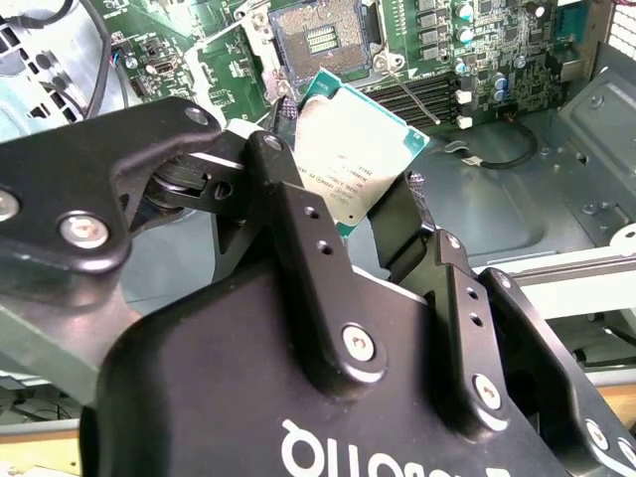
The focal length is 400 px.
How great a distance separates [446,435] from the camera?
7.1 centimetres

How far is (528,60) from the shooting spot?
27.1 centimetres

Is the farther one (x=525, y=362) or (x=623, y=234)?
(x=623, y=234)

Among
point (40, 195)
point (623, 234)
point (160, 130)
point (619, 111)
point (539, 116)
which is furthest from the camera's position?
point (539, 116)

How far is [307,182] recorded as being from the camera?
15.2 centimetres

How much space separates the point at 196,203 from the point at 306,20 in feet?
0.63

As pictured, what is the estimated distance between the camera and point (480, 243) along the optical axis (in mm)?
229

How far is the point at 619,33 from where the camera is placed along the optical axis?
21.7 cm

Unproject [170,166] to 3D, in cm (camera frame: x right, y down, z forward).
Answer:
(-3.9, -1.9, 10.5)

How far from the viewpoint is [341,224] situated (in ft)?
0.54

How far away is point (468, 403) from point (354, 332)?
2.4cm

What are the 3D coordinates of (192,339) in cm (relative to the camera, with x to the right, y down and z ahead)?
(-1.9, 1.6, 6.2)

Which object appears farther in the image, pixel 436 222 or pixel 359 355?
pixel 436 222

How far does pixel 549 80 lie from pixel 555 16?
0.04 meters

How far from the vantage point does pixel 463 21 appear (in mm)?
255

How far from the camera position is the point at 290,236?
8.4 cm

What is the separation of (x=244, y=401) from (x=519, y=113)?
0.31 meters

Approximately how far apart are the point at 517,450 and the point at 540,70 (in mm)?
283

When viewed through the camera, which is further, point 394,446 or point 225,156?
point 225,156

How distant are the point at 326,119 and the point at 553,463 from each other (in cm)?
11.9

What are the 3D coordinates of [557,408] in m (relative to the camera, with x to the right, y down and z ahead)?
(0.055, 0.039, 0.088)

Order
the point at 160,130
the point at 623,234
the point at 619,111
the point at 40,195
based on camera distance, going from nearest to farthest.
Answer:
the point at 40,195 → the point at 160,130 → the point at 623,234 → the point at 619,111

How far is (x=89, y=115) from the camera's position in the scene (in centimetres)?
24.2
